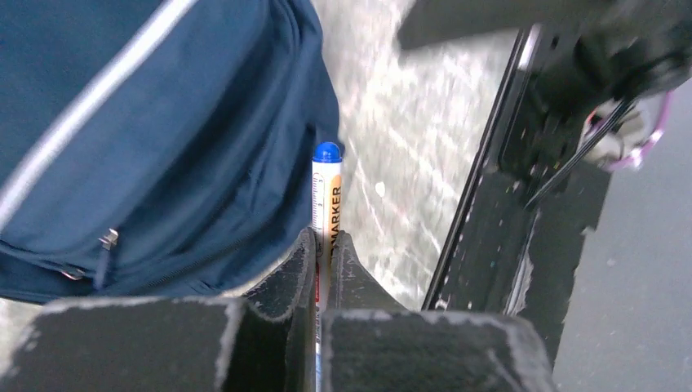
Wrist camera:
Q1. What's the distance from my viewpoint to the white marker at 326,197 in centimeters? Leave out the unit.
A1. 12.8

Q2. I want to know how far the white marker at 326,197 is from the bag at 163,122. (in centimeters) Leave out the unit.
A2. 14.5

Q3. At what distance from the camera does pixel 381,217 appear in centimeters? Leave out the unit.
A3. 31.6

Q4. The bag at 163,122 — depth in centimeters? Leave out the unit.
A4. 21.7

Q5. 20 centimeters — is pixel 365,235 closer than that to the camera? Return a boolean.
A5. False

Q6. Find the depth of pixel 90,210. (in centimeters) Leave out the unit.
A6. 20.8

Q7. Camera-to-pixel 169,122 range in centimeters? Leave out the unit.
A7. 21.7

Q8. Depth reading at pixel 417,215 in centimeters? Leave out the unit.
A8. 32.0

